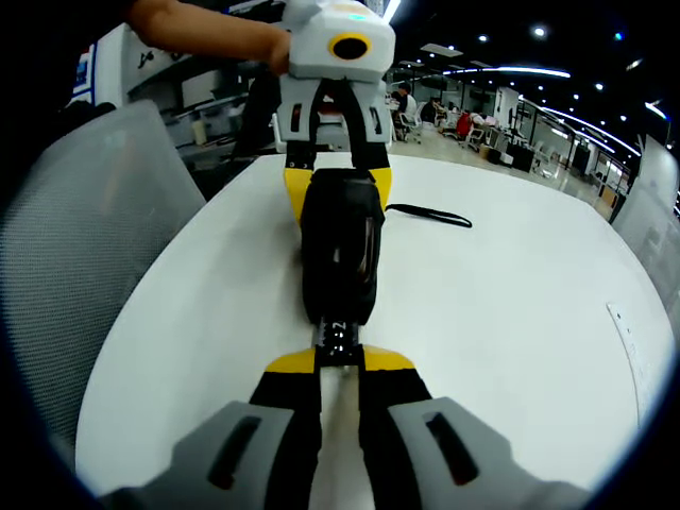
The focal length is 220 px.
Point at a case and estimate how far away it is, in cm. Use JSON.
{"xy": [340, 243], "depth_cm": 12.0}
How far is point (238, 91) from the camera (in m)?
0.959
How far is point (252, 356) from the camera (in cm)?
12.5
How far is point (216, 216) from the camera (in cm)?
25.8
